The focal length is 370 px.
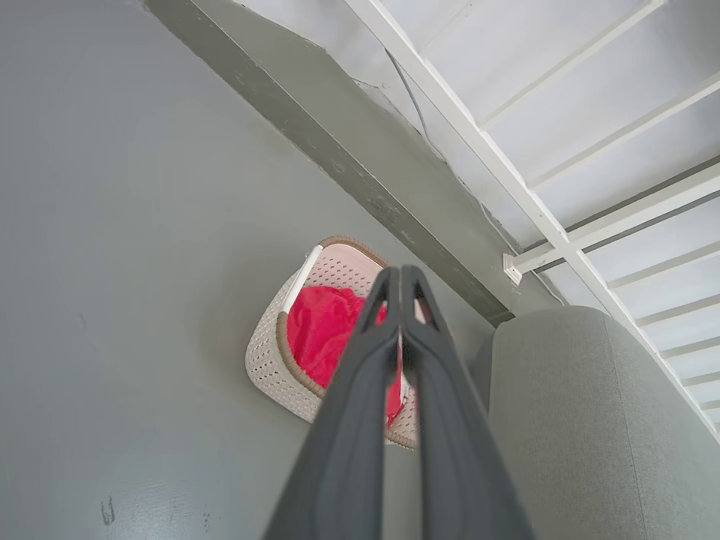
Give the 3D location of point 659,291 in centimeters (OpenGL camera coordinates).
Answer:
(88.0, -6.4, -99.9)

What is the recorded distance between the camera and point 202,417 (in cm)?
45.4

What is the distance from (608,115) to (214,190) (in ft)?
3.095

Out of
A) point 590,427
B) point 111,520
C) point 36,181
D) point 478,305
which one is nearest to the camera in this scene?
point 111,520

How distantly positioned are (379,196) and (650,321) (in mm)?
921

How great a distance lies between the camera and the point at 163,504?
39.4cm

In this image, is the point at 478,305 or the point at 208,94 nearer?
the point at 208,94

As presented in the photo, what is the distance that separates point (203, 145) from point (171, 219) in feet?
0.516

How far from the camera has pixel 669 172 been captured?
910 millimetres

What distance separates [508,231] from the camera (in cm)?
116.1

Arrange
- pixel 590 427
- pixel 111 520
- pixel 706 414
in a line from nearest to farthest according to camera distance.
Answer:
1. pixel 111 520
2. pixel 590 427
3. pixel 706 414

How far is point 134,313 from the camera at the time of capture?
0.454 meters

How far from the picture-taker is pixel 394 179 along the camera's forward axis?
0.809m

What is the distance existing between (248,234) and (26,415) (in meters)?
0.342

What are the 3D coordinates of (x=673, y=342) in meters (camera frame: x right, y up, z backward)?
(1.004, -0.234, -1.084)

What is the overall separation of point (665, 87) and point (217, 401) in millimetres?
1122

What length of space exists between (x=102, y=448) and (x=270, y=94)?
1.975 ft

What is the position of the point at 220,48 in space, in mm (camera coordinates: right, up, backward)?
(-248, 396, -650)

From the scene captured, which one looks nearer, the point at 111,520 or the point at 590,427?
the point at 111,520

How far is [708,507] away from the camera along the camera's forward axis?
46.4 cm

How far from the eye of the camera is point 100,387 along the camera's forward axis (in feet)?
1.329

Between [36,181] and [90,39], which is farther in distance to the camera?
[90,39]

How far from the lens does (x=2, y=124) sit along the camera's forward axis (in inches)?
17.11
